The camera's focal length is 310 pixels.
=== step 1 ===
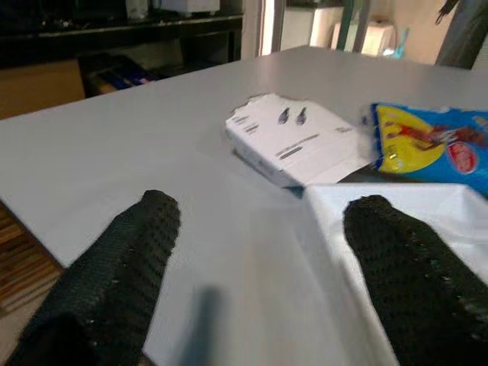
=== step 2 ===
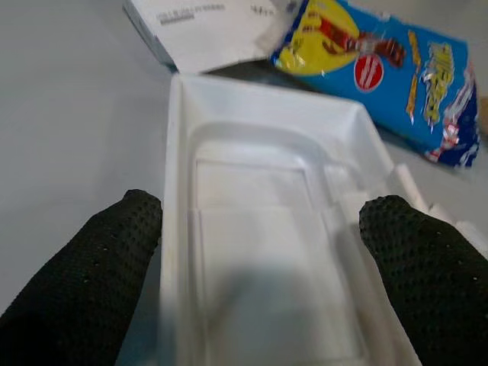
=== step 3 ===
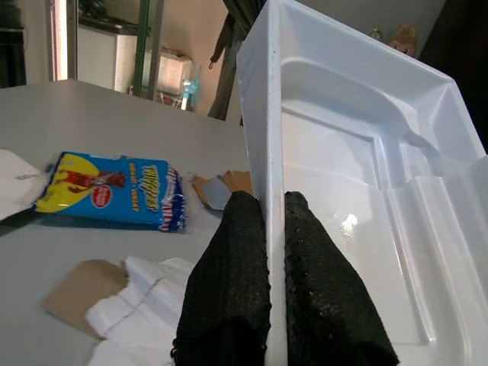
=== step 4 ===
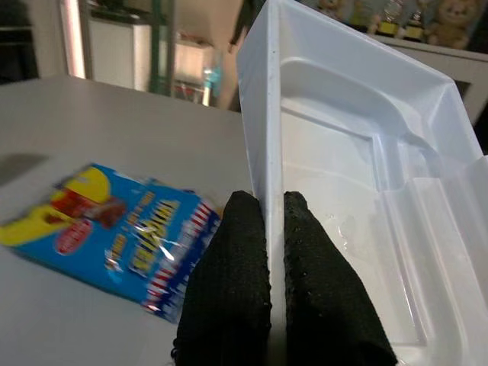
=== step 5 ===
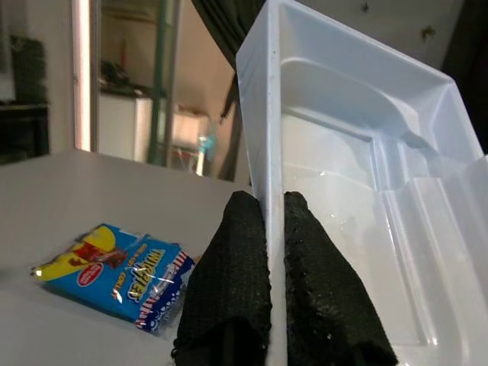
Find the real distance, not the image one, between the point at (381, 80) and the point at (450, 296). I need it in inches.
3.9 in.
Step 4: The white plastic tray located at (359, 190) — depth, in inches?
5.8 in.
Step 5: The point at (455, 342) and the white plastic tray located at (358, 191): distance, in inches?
2.8 in.
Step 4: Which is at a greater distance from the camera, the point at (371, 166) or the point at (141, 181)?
The point at (141, 181).
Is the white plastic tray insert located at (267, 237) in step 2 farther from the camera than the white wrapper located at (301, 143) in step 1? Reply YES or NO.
NO.
